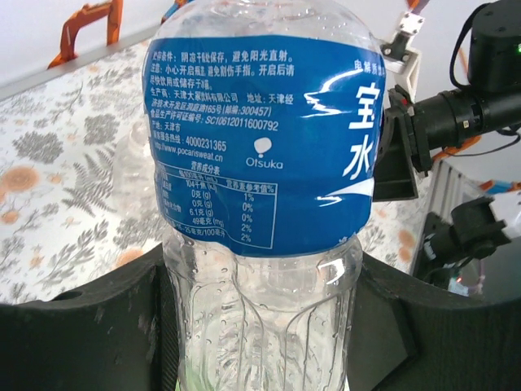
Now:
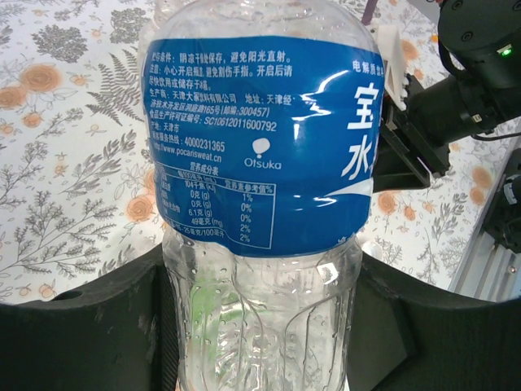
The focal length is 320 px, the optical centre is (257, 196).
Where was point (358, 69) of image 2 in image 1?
moved
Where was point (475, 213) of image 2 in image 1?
[405, 270]
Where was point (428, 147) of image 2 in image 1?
hidden
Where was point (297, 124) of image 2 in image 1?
moved
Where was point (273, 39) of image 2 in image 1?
moved
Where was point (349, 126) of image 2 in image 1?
moved
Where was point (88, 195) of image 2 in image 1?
[63, 284]
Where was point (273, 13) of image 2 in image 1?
moved
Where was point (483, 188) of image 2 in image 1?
[408, 247]
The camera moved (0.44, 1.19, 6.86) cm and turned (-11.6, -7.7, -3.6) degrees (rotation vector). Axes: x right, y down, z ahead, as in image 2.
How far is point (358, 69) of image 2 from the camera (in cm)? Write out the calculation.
Match in image 1: it moved, so can't triangulate
Depth ~ 6.7 cm
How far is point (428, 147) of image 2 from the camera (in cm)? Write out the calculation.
Match in image 1: hidden, so can't triangulate
Depth ~ 29.1 cm
